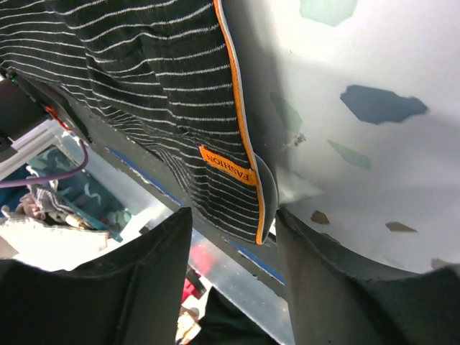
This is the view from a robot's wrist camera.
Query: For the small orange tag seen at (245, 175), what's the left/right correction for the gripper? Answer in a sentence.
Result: The left/right gap between the gripper fingers and the small orange tag seen at (245, 175) measures 0.005 metres to the right.
